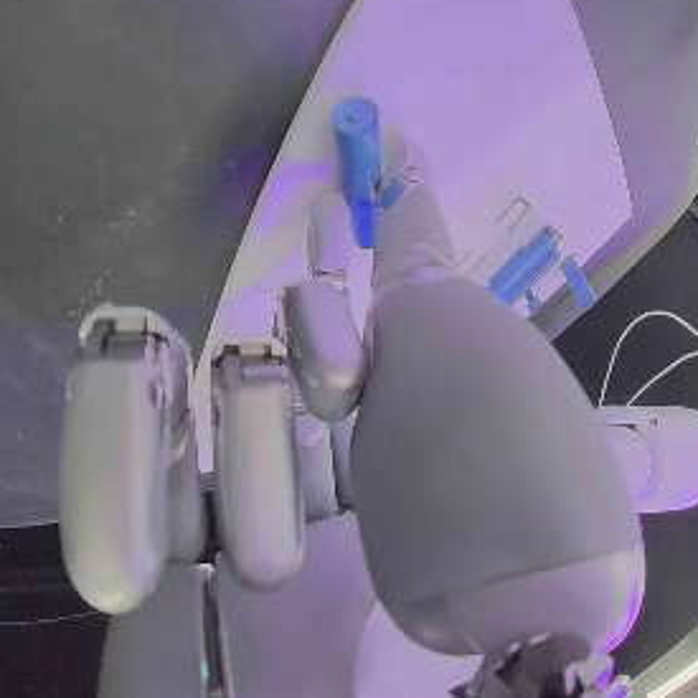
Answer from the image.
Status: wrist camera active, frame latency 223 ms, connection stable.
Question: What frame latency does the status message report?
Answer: 223 ms

Question: Depth order question: does pixel (376, 118) come after pixel (511, 123) going away from the camera?
Answer: No

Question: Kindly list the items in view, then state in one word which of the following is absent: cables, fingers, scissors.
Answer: Scissors

Question: Kindly provide the distance between pixel (376, 118) and pixel (140, 59). (in mm) Number only.
Answer: 69

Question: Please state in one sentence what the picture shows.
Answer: The picture shows a robotic hand with its fingertips at a blue cylindrical object above a pale, purple-lit surface.

Question: how far apart pixel (511, 123) and the blue peg near (361, 161)
(in mm) Number only.
Answer: 77

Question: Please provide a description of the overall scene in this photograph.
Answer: A grey robotic hand with several jointed fingers extends over a pale, purple-tinted surface. A blue cylindrical object is positioned at its fingertips, and further blue pieces lie on the surface to the right. The surrounding area is dark grey and black, with thin white cables visible at the right.

Question: what's the gap in depth from pixel (140, 59) to the blue peg near (361, 161)
(in mm) Number only.
Answer: 36

